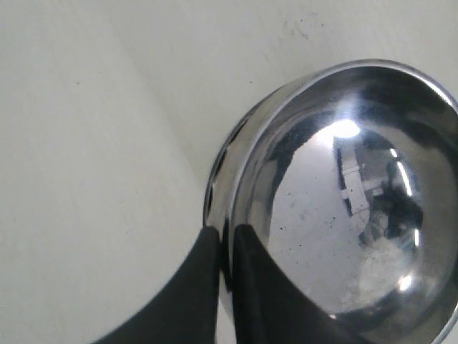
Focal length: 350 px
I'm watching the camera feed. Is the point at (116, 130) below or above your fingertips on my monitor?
The point at (116, 130) appears above the fingertips in the photo.
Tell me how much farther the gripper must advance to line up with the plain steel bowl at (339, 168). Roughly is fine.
Looks like 3 inches.
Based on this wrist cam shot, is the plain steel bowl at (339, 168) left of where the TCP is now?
No
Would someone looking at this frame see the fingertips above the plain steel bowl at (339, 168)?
No.
